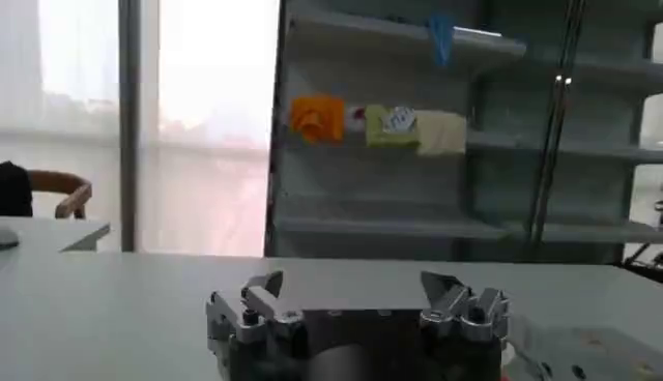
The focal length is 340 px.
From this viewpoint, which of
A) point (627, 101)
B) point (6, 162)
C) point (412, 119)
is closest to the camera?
point (412, 119)

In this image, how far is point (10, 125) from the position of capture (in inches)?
62.15

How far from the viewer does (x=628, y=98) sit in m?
1.777

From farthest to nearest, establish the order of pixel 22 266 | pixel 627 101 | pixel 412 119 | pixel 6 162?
1. pixel 627 101
2. pixel 6 162
3. pixel 412 119
4. pixel 22 266

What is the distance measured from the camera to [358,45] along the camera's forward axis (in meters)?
1.370

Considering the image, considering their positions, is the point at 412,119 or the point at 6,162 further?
the point at 6,162

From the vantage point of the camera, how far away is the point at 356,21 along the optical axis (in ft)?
3.905

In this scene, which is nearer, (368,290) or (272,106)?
(368,290)

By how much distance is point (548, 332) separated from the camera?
474mm

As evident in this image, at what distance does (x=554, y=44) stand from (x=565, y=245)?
3.631ft

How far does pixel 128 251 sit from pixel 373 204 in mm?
1244

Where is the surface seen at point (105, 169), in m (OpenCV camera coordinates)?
(-1.117, -0.125, 1.665)

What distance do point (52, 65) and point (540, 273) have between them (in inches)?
81.47

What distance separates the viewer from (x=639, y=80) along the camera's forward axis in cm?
154.3

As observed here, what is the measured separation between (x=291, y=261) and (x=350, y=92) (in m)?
1.096

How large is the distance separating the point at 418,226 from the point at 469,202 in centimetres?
49.3

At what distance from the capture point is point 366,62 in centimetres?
154.5

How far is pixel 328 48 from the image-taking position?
4.789 ft

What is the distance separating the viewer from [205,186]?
1.709 metres

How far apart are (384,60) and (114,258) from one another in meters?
1.350

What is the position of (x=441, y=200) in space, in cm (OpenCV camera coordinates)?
(53.9, 2.8, 168.7)

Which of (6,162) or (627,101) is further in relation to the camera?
(627,101)

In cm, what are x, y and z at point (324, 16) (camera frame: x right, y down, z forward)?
(-2.7, -61.5, 117.0)
